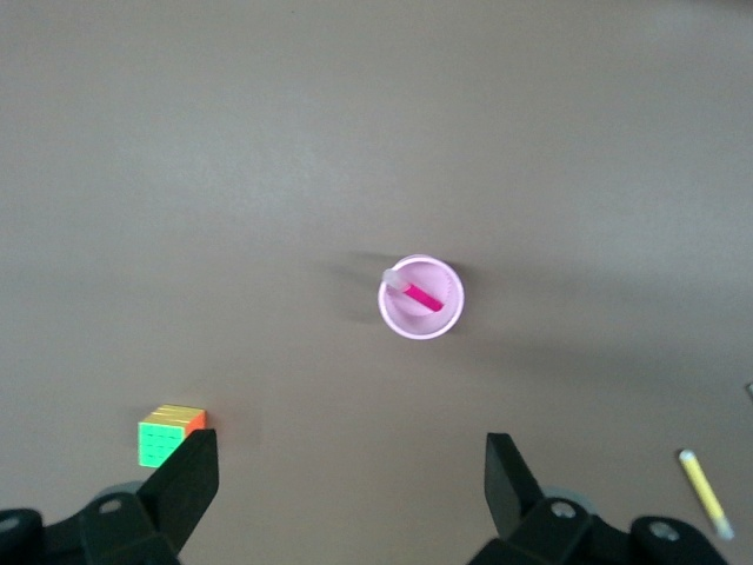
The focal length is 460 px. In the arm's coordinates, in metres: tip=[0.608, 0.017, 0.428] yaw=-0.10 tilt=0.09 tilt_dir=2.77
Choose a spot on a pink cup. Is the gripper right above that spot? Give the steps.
Pink cup: at (412, 320)
Spot straight below the gripper: (398, 322)
Offset right in the image ≈ 0.015 m
Offset up in the image ≈ -0.005 m
Image right, in the arm's axes = (cos(yaw), sin(yaw)) = (cos(-0.10), sin(-0.10)) = (0.995, -0.100)
Image up, in the arm's axes = (-sin(yaw), cos(yaw)) = (0.100, 0.995)
Move = offset right × image right + offset up × image up = 0.015 × (0.995, -0.100) + (-0.005) × (0.100, 0.995) = (0.014, -0.006) m
New position = tip + move = (0.608, 0.017) + (0.014, -0.006) = (0.622, 0.011) m
Length of the move = √(0.014² + (-0.006)²) = 0.015 m
Lined up (within 0.02 m)? 0.015 < 0.02, so yes
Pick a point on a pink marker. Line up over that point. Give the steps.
Pink marker: at (393, 279)
Spot straight below the gripper: (398, 322)
Offset right in the image ≈ -0.003 m
Offset up in the image ≈ 0.050 m
Image right, in the arm's axes = (cos(yaw), sin(yaw)) = (cos(-0.10), sin(-0.10)) = (0.995, -0.100)
Image up, in the arm's axes = (-sin(yaw), cos(yaw)) = (0.100, 0.995)
Move = offset right × image right + offset up × image up = -0.003 × (0.995, -0.100) + 0.050 × (0.100, 0.995) = (0.002, 0.050) m
New position = tip + move = (0.608, 0.017) + (0.002, 0.050) = (0.610, 0.067) m
Length of the move = √(0.002² + 0.050²) = 0.050 m
Lined up before moving (within 0.02 m)? 0.050 ≥ 0.02, so no
